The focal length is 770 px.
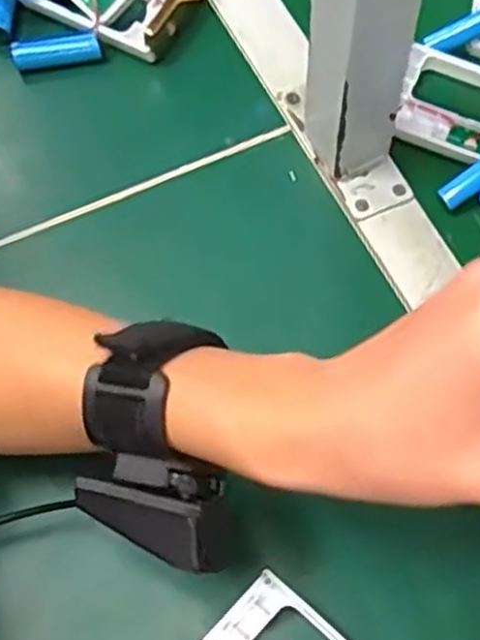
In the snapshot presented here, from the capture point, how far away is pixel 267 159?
1.557ft

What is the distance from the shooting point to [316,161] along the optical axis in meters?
0.48

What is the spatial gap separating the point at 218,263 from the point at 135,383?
0.685 feet

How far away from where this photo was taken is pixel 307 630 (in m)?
0.35

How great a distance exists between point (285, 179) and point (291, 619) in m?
0.25

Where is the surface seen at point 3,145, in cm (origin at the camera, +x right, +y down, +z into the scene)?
(-13.2, -9.6, 48.1)

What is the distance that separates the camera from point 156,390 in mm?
282

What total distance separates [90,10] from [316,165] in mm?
163

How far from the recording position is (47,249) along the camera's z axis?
46.1cm

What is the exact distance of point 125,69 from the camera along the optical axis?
511 mm

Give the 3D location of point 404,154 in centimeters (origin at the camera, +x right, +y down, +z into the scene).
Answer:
(9.9, -9.7, 46.9)

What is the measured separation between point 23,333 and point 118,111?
8.38 inches

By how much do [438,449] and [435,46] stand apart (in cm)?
35.1

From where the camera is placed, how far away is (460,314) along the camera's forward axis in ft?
0.72

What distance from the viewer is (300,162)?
476 mm

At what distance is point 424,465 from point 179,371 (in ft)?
0.32

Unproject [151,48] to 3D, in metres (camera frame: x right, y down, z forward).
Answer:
(-0.050, -0.160, 0.504)

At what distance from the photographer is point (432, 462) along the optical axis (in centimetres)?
23.4
